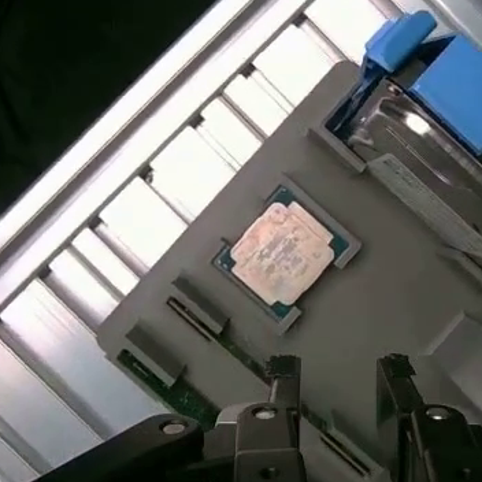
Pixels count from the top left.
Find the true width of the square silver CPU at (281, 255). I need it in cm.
Maybe 4.9 centimeters.
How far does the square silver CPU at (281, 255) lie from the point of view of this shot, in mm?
Approximately 277 millimeters.
